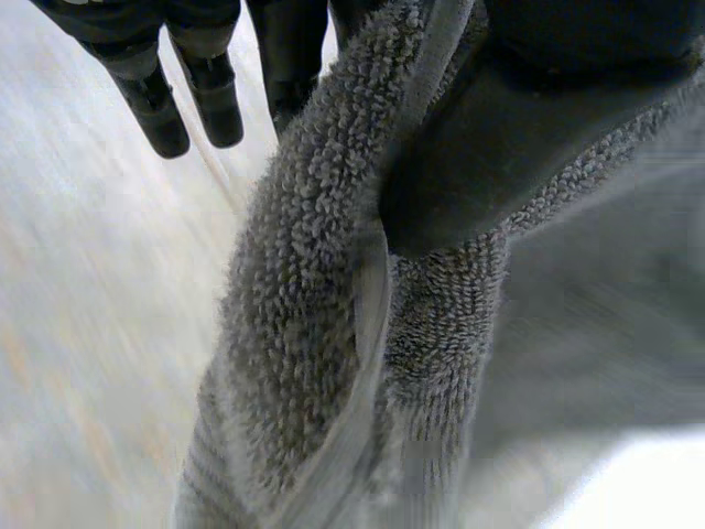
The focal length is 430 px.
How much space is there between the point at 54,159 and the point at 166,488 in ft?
1.52

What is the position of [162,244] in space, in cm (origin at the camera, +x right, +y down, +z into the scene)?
(-26.9, -3.4, 60.6)

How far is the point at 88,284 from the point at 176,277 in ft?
0.37

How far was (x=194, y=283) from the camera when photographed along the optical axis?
608mm

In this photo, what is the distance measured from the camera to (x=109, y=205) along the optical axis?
1.958 feet

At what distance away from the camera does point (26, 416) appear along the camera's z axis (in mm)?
523

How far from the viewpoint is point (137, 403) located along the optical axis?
0.56 m

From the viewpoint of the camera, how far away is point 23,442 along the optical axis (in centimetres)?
51.3

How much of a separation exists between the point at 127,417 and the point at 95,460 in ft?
0.19

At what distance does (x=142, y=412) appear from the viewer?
1.826ft

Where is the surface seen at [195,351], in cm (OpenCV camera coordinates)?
(-21.7, 11.4, 59.4)

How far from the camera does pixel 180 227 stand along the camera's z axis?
614 millimetres

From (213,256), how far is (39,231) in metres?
0.23

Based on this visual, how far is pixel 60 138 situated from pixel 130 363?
326 mm

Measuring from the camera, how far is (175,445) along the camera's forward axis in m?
0.55

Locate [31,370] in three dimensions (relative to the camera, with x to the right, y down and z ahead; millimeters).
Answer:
(-407, 130, 541)

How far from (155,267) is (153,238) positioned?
1.60 inches

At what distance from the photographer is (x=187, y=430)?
1.847 feet
